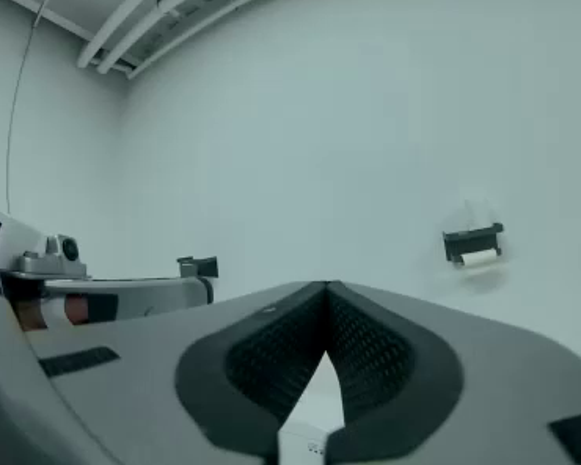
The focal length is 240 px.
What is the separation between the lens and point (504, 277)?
0.622 meters

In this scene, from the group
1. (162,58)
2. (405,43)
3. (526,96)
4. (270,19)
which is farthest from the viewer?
(162,58)

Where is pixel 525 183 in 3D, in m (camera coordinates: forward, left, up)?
(0.556, -0.782, 0.113)

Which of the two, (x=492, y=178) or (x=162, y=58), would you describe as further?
(x=162, y=58)

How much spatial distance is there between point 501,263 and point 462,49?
32.97 inches

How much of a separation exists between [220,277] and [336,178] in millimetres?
740

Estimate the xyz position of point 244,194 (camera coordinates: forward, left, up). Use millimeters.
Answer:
(1106, 218, 173)

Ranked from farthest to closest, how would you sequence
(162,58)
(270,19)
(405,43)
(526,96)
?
(162,58) → (270,19) → (405,43) → (526,96)

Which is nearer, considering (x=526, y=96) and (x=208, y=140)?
(x=526, y=96)

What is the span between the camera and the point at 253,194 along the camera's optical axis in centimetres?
108.1

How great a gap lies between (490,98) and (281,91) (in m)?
0.913

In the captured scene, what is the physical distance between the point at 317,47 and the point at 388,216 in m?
0.852

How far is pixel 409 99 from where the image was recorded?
72.0 centimetres

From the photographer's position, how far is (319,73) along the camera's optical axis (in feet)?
2.930

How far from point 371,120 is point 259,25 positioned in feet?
3.168

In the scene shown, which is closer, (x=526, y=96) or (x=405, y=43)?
(x=526, y=96)

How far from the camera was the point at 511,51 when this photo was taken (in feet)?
1.600

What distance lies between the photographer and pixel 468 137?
634 millimetres

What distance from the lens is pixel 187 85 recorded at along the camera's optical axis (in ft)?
4.442

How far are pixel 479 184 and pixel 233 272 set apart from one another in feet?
3.568

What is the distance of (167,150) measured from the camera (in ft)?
4.677

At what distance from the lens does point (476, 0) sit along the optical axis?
49.9cm

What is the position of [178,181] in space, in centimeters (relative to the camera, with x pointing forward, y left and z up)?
(135.7, 67.0, 27.2)
